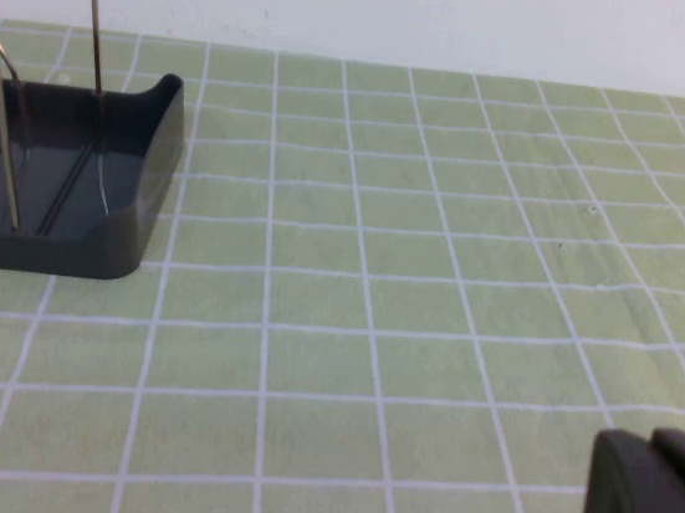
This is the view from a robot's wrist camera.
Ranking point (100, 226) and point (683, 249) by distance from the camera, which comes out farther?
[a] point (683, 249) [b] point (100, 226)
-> a
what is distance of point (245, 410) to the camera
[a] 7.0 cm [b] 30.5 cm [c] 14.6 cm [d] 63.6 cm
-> b
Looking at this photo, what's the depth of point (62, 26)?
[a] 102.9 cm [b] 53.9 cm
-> b
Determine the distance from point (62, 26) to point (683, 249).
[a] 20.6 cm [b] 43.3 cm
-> b
